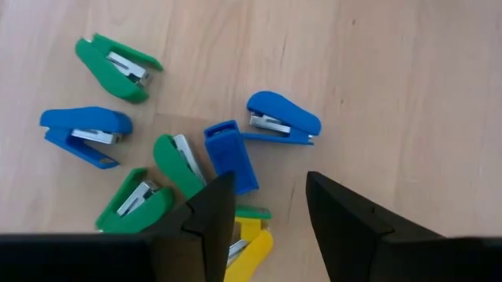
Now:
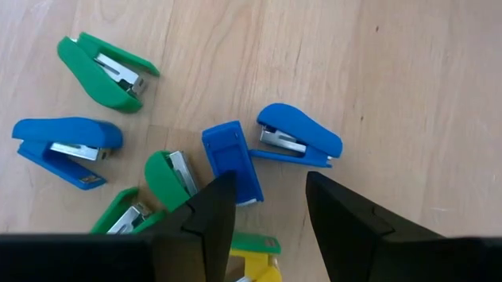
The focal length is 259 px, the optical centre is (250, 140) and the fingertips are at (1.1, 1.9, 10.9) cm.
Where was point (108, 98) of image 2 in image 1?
[119, 90]
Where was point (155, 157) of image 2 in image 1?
[161, 140]
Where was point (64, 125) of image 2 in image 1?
[84, 114]
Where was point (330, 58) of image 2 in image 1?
[312, 49]
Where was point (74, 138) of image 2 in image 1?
[92, 125]
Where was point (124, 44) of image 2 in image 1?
[131, 43]
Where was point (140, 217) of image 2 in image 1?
[150, 191]
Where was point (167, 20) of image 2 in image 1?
[168, 21]
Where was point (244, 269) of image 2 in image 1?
[240, 233]
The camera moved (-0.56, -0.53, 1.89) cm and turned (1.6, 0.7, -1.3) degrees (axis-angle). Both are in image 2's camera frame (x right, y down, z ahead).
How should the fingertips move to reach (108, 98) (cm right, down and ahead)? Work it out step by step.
Match in image 1: (119, 90)
Lens distortion: small
With the camera's turn undone = (119, 90) rotated by (-1.6, -0.7, 1.3) degrees = (117, 94)
Parallax in x = 117 − 108 = 9 px, too small to triangulate
Depth ≈ 11.0 cm
Right of the camera = (x − centre x) × depth ÷ focal length = (108 − 250) × 11.0 ÷ 259 = -6.0 cm
Down from the camera = (y − centre y) × depth ÷ focal length = (98 − 140) × 11.0 ÷ 259 = -1.8 cm
From the fingertips = (right, down, depth) − fingertips = (-6.0, -1.8, 11.0) − (1.1, 1.9, 10.9) = (-7.1, -3.7, 0.1) cm
Between the fingers? no
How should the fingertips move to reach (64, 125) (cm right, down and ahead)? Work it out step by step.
Match in image 1: (84, 114)
Lens distortion: small
With the camera's turn undone = (84, 114) rotated by (-1.6, -0.7, 1.3) degrees = (81, 117)
Parallax in x = 81 − 64 = 17 px
Pixels from centre = 81 − 250 = -169 px
Depth = (focal length × move right − pixels from centre × move ahead) ÷ parallax = (259 × (-0.56) − (-169) × 1.89) ÷ 17 = (-145.04 − (-319.41)) ÷ 17 = 174.37 ÷ 17 = 10.3 cm
Right of the camera = (x − centre x) × depth ÷ focal length = (64 − 250) × 10.3 ÷ 259 = -7.4 cm
Down from the camera = (y − centre y) × depth ÷ focal length = (125 − 140) × 10.3 ÷ 259 = -0.6 cm
From the fingertips = (right, down, depth) − fingertips = (-7.4, -0.6, 10.3) − (1.1, 1.9, 10.9) = (-8.5, -2.5, -0.6) cm
Between the fingers? no
